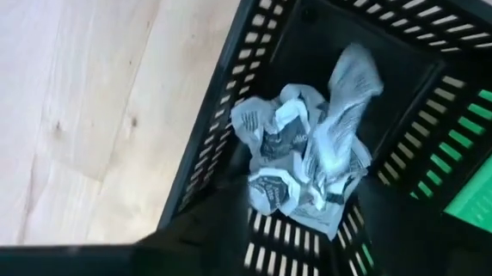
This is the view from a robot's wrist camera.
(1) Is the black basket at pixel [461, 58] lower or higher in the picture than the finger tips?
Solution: Higher
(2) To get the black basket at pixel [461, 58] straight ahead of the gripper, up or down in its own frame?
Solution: Up
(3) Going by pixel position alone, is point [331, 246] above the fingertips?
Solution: No
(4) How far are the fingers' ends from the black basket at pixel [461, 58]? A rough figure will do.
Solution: Roughly 4 inches
